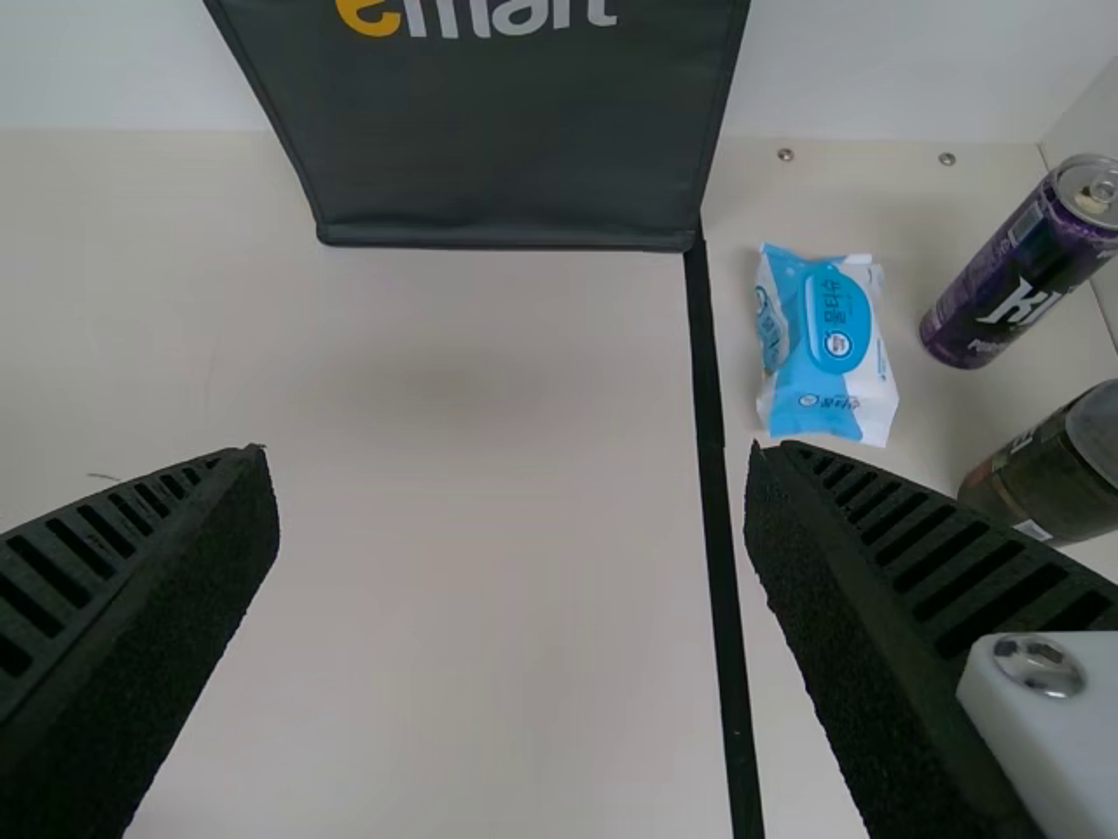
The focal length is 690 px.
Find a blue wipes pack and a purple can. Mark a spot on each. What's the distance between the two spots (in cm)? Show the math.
Blue wipes pack: at (828, 383), depth ~ 43.9 cm
Purple can: at (1057, 240), depth ~ 38.5 cm
Difference across the image ~ 13.5 cm
Depth difference = 43.9 - 38.5 = 5.4 cm
Distance = sqrt(difference across the image**2 + depth difference**2) = sqrt(13.5**2 + 5.4**2) = 14.5 cm
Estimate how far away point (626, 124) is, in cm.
43.9
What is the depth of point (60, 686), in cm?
6.5
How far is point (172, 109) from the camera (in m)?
0.573
